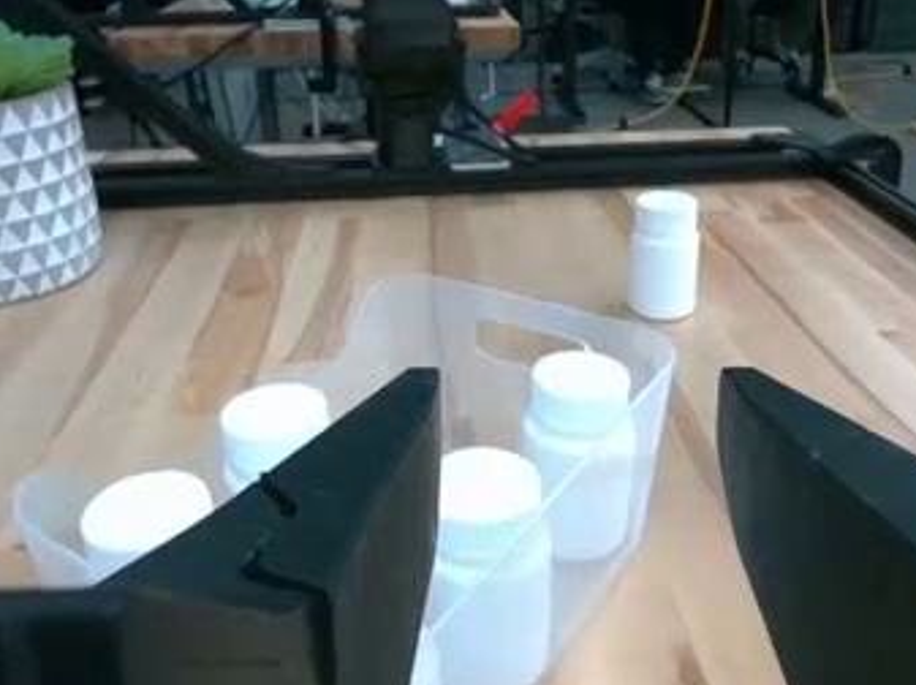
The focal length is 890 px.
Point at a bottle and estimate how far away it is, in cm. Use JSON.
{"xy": [588, 474], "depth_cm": 27.6}
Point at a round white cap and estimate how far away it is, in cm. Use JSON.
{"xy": [583, 381], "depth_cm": 31.7}
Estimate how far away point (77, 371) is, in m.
0.48
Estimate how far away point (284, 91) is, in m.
1.67
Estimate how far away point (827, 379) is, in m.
0.47
